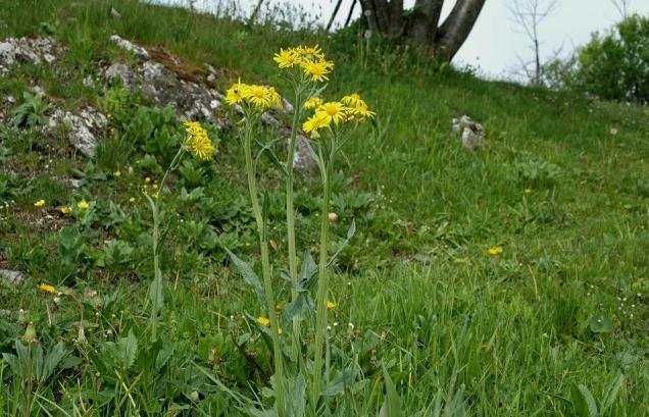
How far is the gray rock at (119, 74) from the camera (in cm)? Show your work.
Edge pixels: (104, 73), (132, 73)
Actual size ≈ 22.8 cm
Apparent size = 132 − 104 = 28 px
Focal length ≈ 640 px
Distance = focal length × actual size / apparent size = 640 × 22.8 / 28 = 521.1 cm
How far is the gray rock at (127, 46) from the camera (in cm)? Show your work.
Edge pixels: (109, 37), (150, 56)
Actual size ≈ 38.5 cm
Apparent size = √((150 − 109)² + (56 − 37)²) = 45 px
Distance = focal length × actual size / apparent size = 640 × 38.5 / 45 = 547.6 cm
